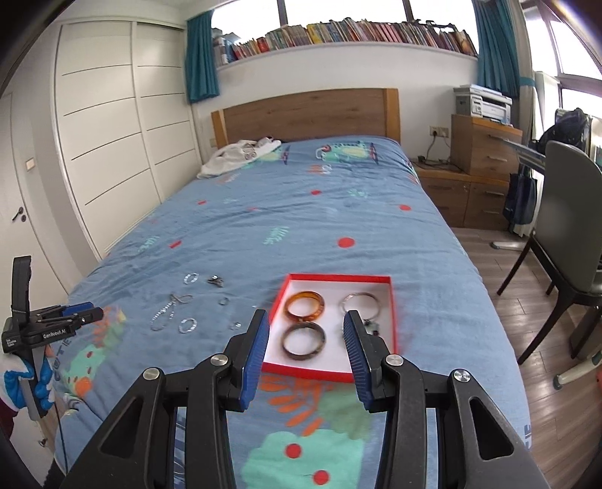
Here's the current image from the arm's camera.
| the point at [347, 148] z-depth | 131.4 centimetres. |
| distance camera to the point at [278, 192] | 95.5 centimetres. |
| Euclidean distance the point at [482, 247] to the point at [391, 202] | 104.7 centimetres. |
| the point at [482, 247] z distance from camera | 127.0 centimetres. |
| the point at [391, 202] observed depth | 78.2 centimetres. |
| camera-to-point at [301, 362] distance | 33.5 centimetres. |
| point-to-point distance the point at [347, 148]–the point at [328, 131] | 43.9 centimetres. |
